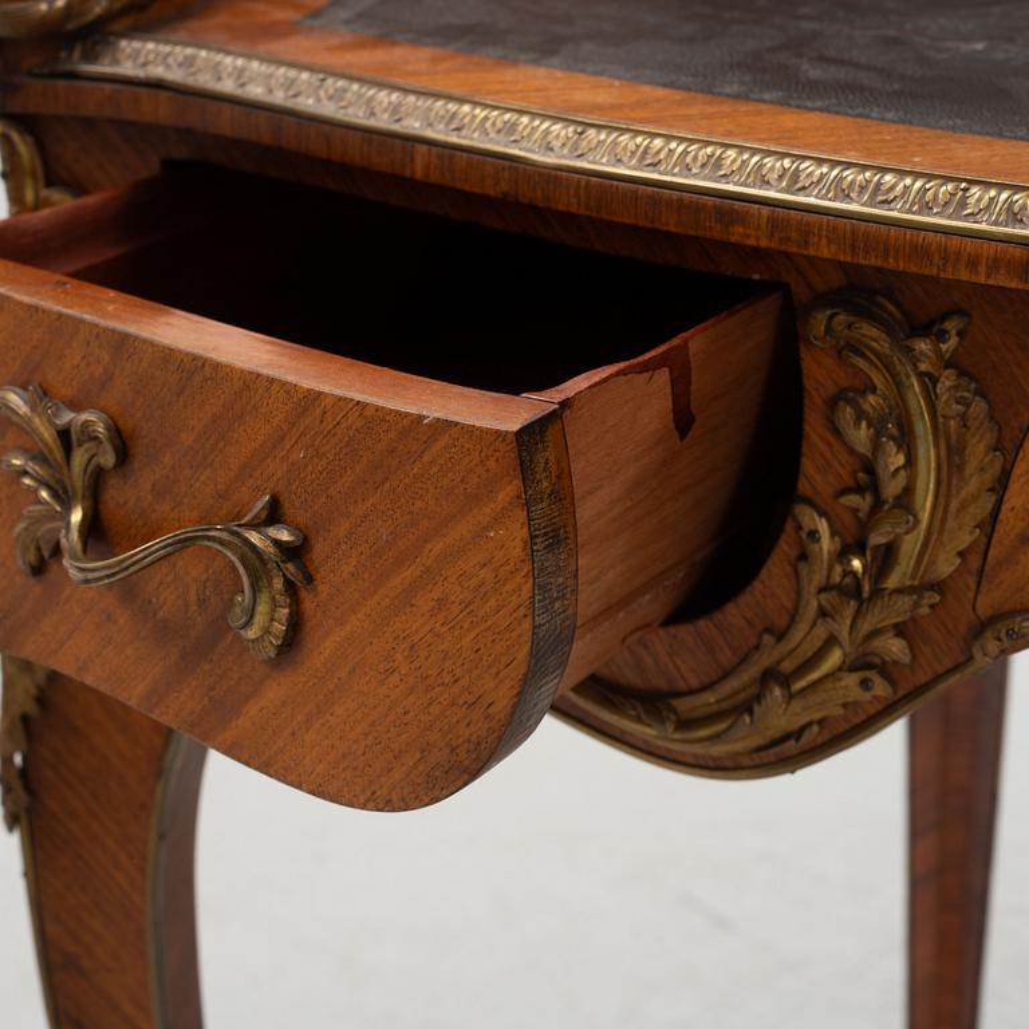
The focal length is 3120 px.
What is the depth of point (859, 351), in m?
0.968
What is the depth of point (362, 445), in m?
0.896
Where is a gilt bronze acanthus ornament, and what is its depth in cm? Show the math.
Pixel: (859, 574)
Edge pixels: (722, 759), (968, 320)
Size in pixels = sqrt((968 - 722)**2 + (759 - 320)**2) = 503 px
Physical size ~ 16.0 cm
Depth = focal length * physical size / size in pixels = 3120 * 16.0 / 503 = 99.2 cm
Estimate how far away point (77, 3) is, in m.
1.117
